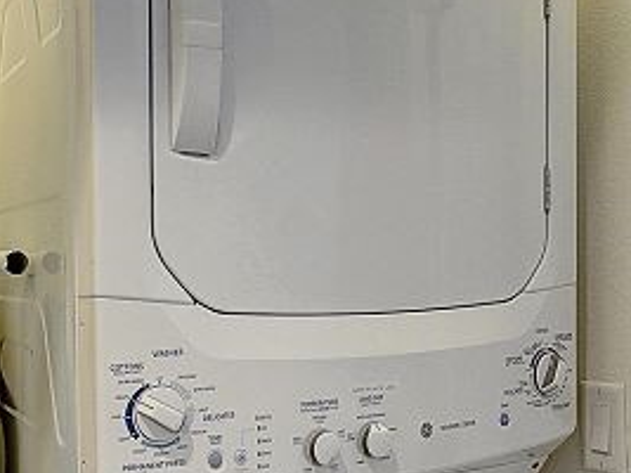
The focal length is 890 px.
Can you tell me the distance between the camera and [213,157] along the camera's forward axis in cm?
105

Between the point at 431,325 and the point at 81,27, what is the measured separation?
1.97 feet

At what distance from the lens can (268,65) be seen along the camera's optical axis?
1.10 m

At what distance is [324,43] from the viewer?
115 centimetres

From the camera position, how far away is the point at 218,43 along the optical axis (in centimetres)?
103

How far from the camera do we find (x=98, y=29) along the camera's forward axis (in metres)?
0.97

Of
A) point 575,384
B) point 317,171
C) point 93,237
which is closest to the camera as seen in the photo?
point 93,237

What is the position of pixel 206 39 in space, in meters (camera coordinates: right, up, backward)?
(-0.12, 0.22, -1.02)

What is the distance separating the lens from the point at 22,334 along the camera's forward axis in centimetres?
121

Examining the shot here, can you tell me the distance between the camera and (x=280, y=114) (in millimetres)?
1106

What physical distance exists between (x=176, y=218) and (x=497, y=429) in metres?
0.59

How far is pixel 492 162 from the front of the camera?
1.32 m

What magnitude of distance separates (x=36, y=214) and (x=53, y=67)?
189 millimetres

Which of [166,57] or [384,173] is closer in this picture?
[166,57]

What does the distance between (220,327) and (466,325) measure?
0.40m

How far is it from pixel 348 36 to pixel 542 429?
65cm

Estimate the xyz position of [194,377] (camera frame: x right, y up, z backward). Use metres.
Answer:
(-0.14, -0.16, -1.01)

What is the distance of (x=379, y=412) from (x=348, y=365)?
3.2 inches

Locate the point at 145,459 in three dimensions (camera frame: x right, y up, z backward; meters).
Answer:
(-0.19, -0.25, -0.97)

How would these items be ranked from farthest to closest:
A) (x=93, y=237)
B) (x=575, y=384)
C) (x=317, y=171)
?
(x=575, y=384) > (x=317, y=171) > (x=93, y=237)

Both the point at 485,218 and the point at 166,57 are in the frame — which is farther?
the point at 485,218

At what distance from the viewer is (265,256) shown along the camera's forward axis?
1078 mm

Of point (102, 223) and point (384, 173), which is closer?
point (102, 223)
